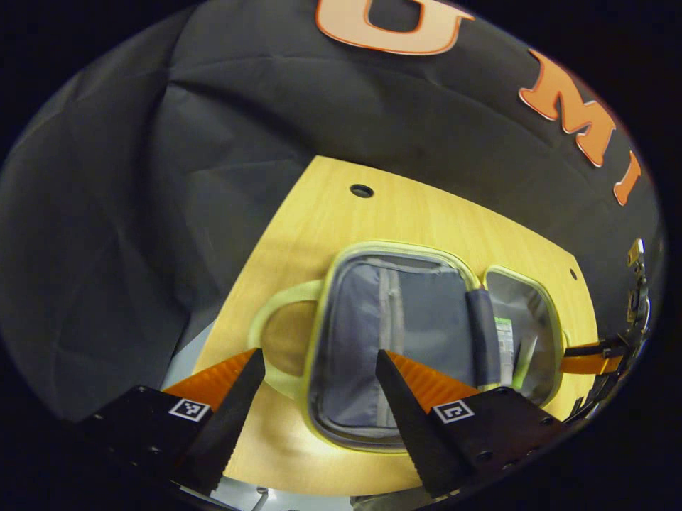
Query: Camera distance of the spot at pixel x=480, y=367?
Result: The camera is 21.3 centimeters from the spot at pixel x=480, y=367.
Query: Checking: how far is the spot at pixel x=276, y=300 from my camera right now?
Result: The camera is 25.7 centimeters from the spot at pixel x=276, y=300.
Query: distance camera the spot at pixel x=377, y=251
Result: It's about 31.2 centimeters away.
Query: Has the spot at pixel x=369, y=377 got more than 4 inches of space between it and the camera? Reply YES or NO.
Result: YES
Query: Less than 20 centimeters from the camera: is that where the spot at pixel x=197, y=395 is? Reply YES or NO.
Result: YES
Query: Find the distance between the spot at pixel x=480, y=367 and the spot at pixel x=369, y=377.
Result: It's about 14.8 centimeters.
